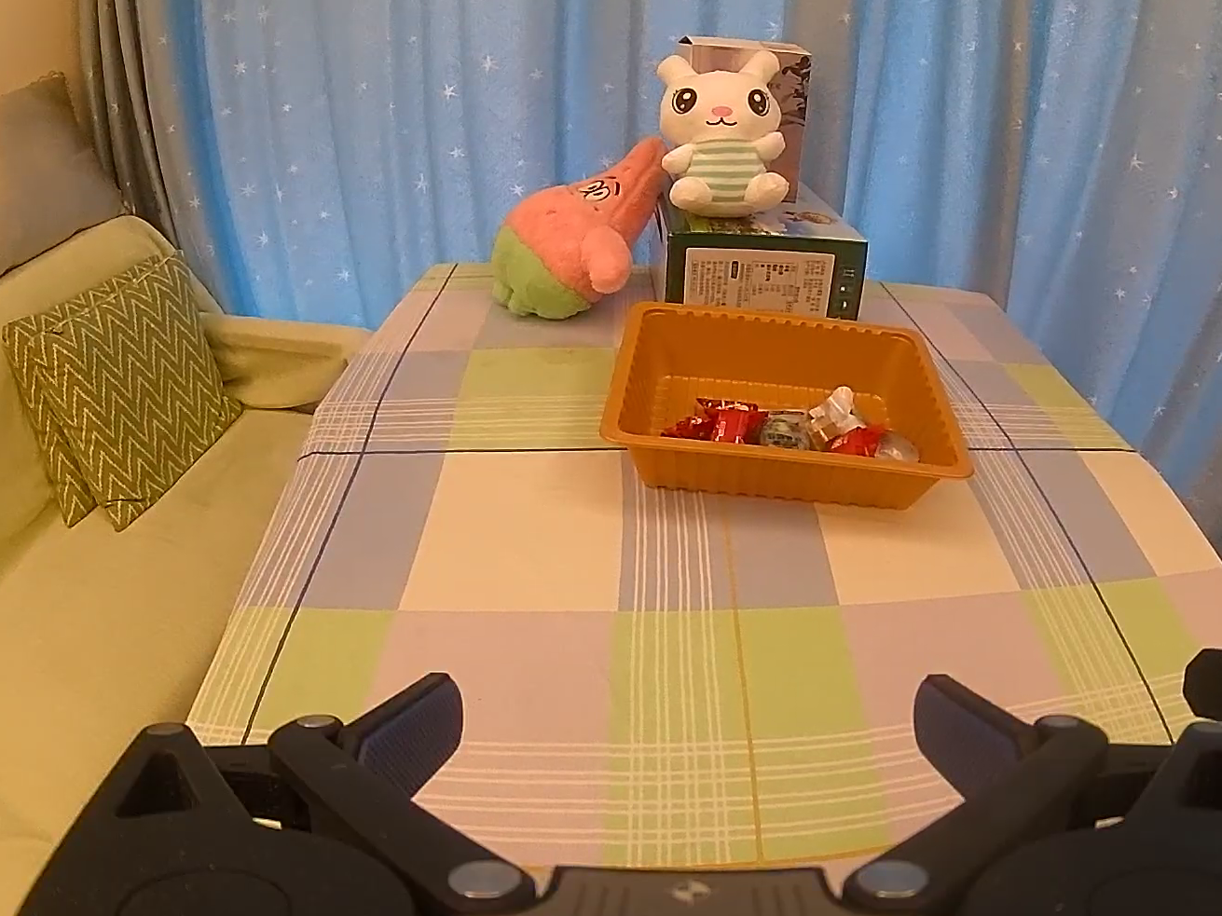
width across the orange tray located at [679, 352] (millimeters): 271
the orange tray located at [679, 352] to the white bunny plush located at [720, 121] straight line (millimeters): 237
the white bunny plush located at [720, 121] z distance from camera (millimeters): 602
